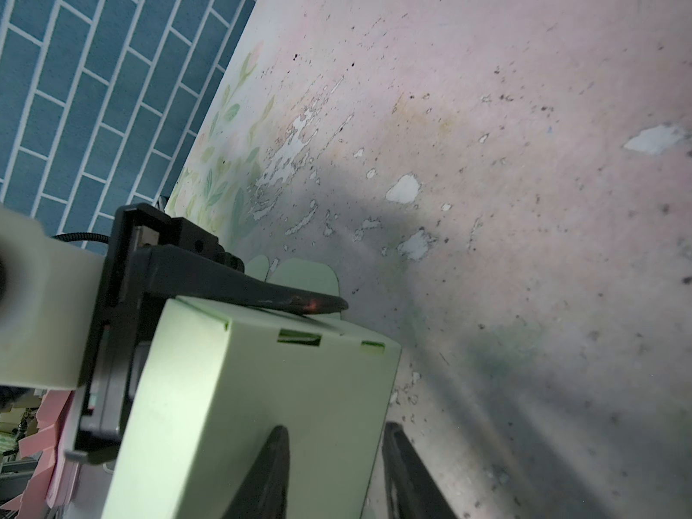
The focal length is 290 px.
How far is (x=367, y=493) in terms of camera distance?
0.141m

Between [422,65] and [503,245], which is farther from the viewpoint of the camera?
[422,65]

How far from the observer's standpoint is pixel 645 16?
125 millimetres

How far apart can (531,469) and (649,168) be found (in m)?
0.109

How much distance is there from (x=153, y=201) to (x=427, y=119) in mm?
618

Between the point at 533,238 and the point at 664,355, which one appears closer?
the point at 664,355

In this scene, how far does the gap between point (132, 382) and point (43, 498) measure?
0.693m

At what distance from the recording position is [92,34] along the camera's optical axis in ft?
1.457

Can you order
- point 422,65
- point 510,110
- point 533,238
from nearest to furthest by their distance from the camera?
point 533,238 < point 510,110 < point 422,65

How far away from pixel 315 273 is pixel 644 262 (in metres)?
0.163

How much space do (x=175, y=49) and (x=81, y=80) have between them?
0.155m

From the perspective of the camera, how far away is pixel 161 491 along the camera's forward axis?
75 millimetres

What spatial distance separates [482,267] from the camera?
0.450ft

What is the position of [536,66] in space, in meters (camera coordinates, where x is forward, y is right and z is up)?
(0.147, 0.089, 0.085)

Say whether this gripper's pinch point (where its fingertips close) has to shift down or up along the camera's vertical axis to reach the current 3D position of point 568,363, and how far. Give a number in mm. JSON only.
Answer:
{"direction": "up", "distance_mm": 19}

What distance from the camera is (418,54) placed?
0.202 meters

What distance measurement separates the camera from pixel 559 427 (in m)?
0.105

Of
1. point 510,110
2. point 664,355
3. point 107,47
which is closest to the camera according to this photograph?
point 664,355

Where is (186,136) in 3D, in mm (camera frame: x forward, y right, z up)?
(575, -319, 228)

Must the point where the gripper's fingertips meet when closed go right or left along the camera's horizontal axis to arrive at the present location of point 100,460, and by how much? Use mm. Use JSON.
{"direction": "left", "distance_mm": 87}

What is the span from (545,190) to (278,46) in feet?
1.194

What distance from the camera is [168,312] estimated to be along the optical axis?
9.3 cm

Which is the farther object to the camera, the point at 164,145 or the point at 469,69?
the point at 164,145

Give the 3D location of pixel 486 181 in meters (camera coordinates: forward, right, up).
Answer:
(0.147, 0.068, 0.035)

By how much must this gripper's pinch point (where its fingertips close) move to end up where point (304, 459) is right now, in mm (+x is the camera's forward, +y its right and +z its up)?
(10, -9, -13)

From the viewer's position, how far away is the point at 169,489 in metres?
0.074

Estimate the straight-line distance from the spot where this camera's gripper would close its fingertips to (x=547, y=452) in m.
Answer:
0.079
